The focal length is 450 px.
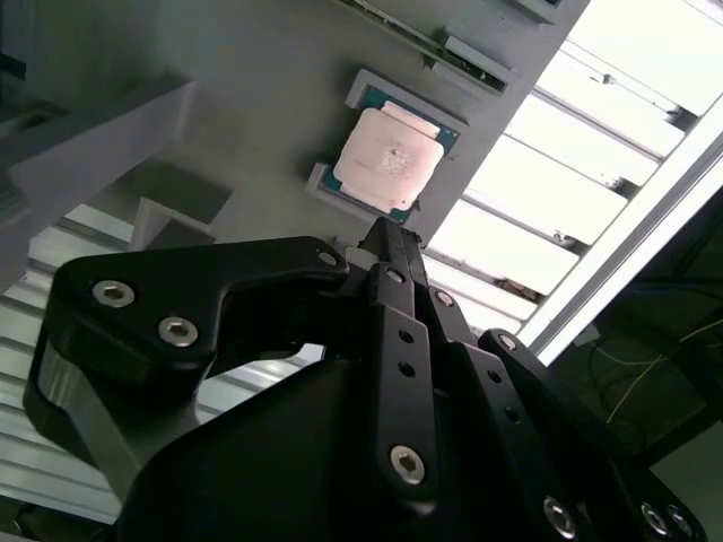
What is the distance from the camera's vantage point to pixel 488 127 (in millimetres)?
215

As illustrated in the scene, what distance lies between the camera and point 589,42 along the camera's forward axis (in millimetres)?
201

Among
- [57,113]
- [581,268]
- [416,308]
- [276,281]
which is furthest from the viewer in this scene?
[581,268]

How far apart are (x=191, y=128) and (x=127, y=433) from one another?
19.1cm

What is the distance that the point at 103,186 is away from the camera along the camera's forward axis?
0.165 metres

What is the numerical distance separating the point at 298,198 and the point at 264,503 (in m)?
0.196

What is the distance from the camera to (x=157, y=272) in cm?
8.1

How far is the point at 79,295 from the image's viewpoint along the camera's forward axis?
0.224ft

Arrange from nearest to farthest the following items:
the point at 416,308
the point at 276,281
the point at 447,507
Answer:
the point at 447,507
the point at 276,281
the point at 416,308

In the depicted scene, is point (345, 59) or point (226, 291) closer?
point (226, 291)

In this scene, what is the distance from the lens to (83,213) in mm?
258

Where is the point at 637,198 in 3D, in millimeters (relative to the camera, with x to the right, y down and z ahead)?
(149, -38, 237)

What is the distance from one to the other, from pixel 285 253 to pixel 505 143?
16.2cm

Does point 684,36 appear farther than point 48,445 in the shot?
No

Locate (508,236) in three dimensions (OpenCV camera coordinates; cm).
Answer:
(8.5, -1.8, 25.4)

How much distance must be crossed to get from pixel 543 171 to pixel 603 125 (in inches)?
1.35

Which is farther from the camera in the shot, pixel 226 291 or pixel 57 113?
pixel 57 113

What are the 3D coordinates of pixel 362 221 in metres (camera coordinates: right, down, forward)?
(0.001, -0.026, 0.245)

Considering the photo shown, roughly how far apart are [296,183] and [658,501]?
198 mm

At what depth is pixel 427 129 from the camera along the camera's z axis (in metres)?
0.205

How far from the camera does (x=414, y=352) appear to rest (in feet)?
0.294

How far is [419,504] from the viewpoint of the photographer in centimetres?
5.8

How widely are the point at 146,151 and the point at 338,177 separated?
8.6 cm
